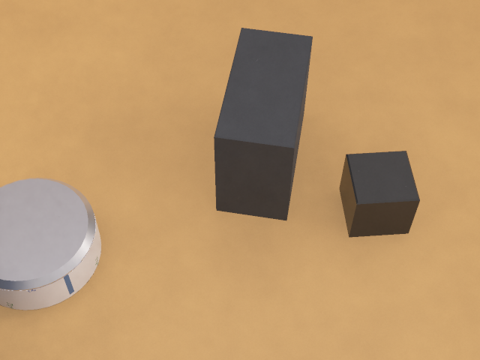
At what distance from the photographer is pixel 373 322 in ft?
1.539

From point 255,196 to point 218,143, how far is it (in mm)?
57

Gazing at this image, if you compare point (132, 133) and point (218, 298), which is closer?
point (218, 298)

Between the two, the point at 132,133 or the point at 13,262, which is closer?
the point at 13,262

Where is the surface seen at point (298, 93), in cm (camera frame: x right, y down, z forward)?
(3.7, -5.6, 47.6)

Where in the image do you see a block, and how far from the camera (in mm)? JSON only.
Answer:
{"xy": [378, 193], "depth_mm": 478}

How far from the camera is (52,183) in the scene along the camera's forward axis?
1.606 feet

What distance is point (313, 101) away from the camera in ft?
1.912

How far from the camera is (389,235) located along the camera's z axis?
50.8cm

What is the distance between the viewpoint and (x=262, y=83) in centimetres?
48.1

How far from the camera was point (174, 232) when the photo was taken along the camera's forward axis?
50.9cm

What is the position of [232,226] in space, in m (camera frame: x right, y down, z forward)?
(-0.005, 0.032, 0.512)

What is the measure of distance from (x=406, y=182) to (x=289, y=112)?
92 millimetres

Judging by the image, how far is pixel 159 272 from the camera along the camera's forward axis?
490mm

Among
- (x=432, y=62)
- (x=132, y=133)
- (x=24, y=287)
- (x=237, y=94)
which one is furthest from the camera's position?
(x=432, y=62)

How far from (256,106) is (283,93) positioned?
0.021m

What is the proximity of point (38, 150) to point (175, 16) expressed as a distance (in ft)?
0.583

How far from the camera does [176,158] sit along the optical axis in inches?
21.55
